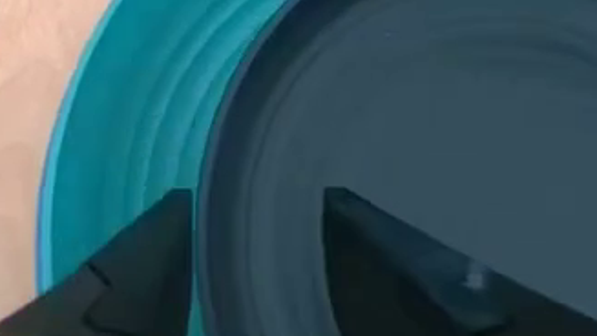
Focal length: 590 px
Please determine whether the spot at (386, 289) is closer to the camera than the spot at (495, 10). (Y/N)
Y.
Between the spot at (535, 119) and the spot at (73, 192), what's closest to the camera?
spot at (73, 192)
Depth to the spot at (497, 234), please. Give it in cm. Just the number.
18
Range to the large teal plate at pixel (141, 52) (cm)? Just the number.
18
